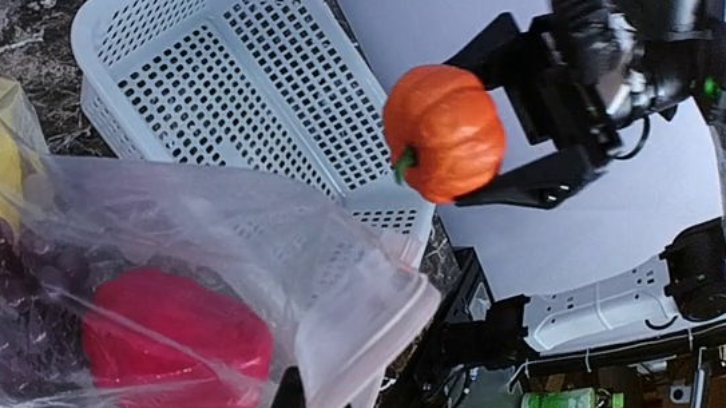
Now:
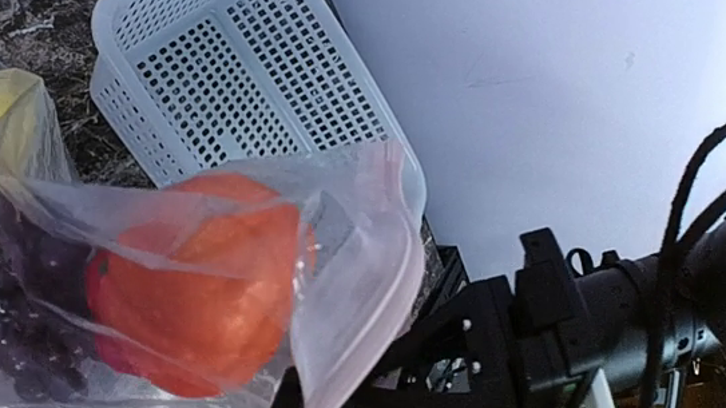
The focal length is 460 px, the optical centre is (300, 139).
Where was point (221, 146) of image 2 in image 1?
[220, 154]
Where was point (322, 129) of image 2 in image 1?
[327, 132]
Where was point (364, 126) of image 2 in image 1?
[369, 128]
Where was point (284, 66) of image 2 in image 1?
[284, 69]
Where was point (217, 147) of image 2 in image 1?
[216, 156]
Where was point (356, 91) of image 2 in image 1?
[359, 93]
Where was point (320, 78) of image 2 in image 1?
[321, 80]
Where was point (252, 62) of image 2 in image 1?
[251, 67]
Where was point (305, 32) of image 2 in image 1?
[304, 34]
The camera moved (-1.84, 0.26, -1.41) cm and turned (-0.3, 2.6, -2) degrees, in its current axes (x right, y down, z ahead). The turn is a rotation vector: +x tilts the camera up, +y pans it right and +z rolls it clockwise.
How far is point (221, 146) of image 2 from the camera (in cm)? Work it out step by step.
Match in image 1: (220, 154)
Lens distortion: small
Corrected for the turn = (220, 154) rotated by (0.3, -2.6, 2) degrees = (198, 149)
Shift in x = 198 − 221 = -23 px
Pixels from centre = 198 − 300 = -102 px
Depth = (focal length × move right − pixels from centre × move ahead) / shift = (460 × (-1.84) − (-102) × (-1.41)) / (-23) = (-846.4 − 143.82) / (-23) = -990.22 / (-23) = 43.1 cm
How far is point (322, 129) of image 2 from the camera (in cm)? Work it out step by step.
Match in image 1: (327, 132)
Lens distortion: small
Corrected for the turn = (327, 132) rotated by (0.3, -2.6, 2) degrees = (306, 130)
Shift in x = 306 − 322 = -16 px
Pixels from centre = 306 − 300 = 6 px
Depth = (focal length × move right − pixels from centre × move ahead) / shift = (460 × (-1.84) − 6 × (-1.41)) / (-16) = (-846.4 − (-8.46)) / (-16) = -837.94 / (-16) = 52.4 cm
